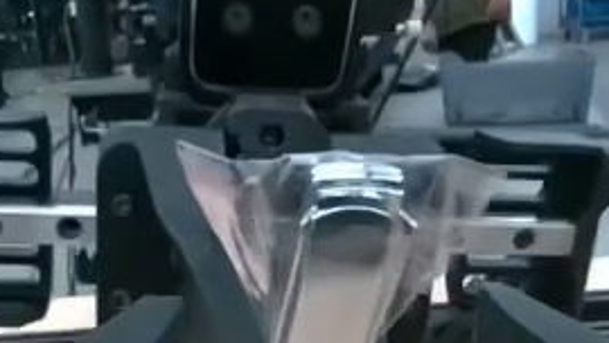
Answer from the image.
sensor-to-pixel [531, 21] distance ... 5709 millimeters.
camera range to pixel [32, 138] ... 186 millimeters.
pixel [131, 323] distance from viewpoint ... 87 millimeters.
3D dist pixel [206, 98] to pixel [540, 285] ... 111 millimeters.
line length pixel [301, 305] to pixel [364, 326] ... 10 millimeters.
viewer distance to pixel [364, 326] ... 103 millimeters.
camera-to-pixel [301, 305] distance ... 100 millimeters.
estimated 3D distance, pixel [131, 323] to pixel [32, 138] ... 114 millimeters.
